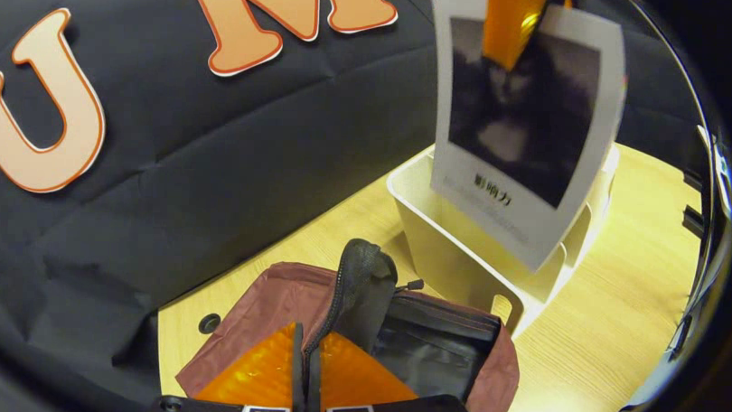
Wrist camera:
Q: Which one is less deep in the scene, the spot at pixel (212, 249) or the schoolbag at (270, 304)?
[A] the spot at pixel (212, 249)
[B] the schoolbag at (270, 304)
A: [B]
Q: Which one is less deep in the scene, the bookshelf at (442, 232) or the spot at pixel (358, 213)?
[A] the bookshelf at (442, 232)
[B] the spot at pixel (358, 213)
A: [A]
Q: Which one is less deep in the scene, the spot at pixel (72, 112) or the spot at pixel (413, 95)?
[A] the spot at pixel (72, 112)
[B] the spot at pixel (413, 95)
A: [A]
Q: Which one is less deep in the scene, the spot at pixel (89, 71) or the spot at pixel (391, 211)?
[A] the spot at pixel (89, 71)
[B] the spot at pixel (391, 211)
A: [A]
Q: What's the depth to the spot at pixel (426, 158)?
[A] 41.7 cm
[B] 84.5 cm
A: [A]
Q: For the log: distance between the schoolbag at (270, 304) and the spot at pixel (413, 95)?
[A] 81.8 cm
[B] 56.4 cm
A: [B]
